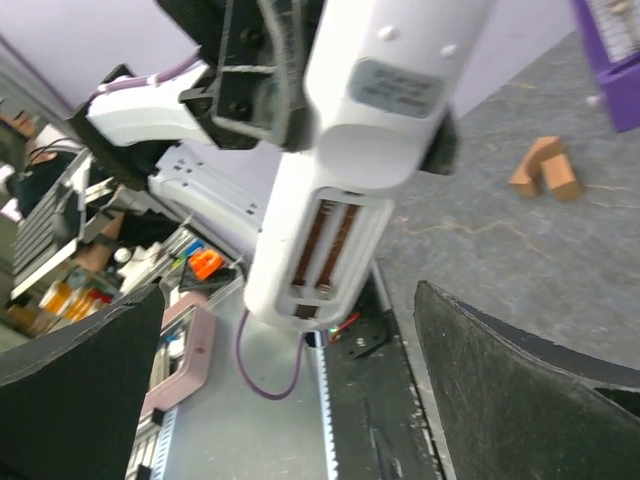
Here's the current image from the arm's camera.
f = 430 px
proximity winner the surface at (200, 395) vs the surface at (236, 299): The surface at (200, 395).
proximity winner the surface at (322, 420) vs the surface at (191, 292): The surface at (322, 420).
proximity winner the surface at (327, 385) vs the surface at (220, 283): The surface at (327, 385).
the surface at (460, 122) depth from viewpoint: 75 centimeters.
distance from the surface at (191, 292) to the surface at (327, 385): 50 centimeters.
the surface at (322, 420) to the surface at (200, 395) dist: 32 centimeters.
distance from the surface at (220, 283) to the surface at (236, 299): 9 centimeters.
